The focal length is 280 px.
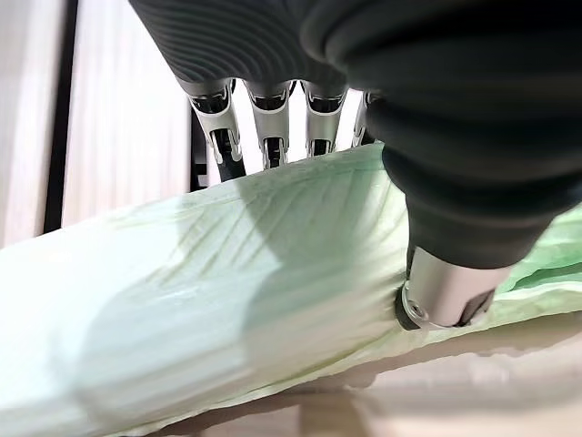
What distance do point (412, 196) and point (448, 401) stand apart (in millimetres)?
116

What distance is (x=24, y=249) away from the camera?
0.11m

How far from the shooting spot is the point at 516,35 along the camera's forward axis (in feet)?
0.11

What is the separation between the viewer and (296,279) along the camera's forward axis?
0.11m

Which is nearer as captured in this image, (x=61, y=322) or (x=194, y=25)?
(x=194, y=25)

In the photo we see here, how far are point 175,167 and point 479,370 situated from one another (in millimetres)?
176

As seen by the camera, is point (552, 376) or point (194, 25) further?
point (552, 376)

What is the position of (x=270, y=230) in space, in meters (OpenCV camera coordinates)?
(-0.010, -0.002, 0.113)

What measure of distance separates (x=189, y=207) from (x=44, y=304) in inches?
2.53

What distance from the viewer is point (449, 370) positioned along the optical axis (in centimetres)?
12.8

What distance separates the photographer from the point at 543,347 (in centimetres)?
13.0

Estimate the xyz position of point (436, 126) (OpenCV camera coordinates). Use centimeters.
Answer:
(2.1, -1.7, 4.3)

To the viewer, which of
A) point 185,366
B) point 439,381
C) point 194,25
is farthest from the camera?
point 439,381

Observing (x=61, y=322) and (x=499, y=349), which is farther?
(x=499, y=349)

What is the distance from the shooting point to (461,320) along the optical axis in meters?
0.09

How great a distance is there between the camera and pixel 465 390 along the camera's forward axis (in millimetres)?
127

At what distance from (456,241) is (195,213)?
0.10 metres

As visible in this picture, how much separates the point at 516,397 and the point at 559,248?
7.0 cm

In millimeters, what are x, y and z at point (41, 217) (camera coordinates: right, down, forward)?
(-129, -9, 144)

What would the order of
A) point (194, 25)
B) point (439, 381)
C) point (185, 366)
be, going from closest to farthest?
point (194, 25), point (185, 366), point (439, 381)

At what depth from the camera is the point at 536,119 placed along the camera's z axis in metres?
0.04

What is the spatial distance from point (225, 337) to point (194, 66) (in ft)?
0.29

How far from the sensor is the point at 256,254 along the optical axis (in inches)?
4.45
